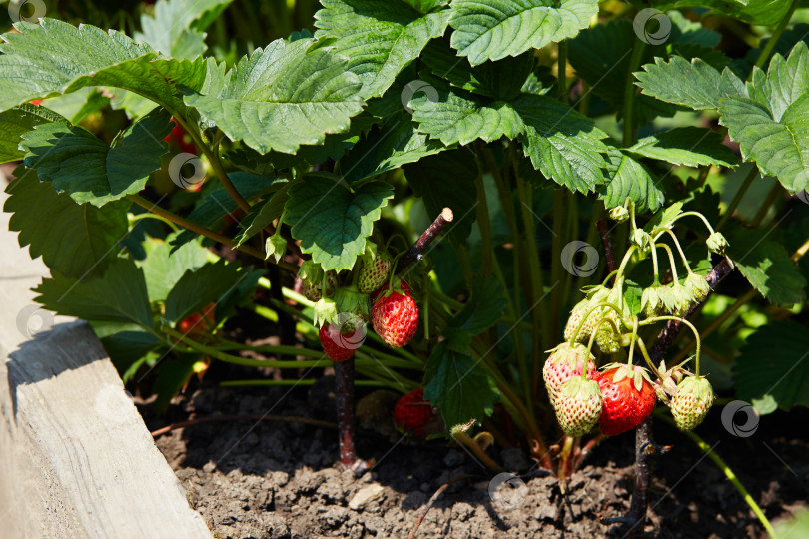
1. What's the range from the camera to the unripe white strawberry at [565, 366], in inches? Leave out the unit.
20.5
2. Answer this for the image: point [17, 279] closer to the camera than the red ripe strawberry at [625, 398]? Answer yes or no.
no
3. The unripe white strawberry at [565, 366] from the green strawberry leaf at [526, 121], distance, in inches? Leave out the unit.
4.8
4. am i right that point [724, 350] is further from camera than point [81, 441]
Answer yes or no.
yes
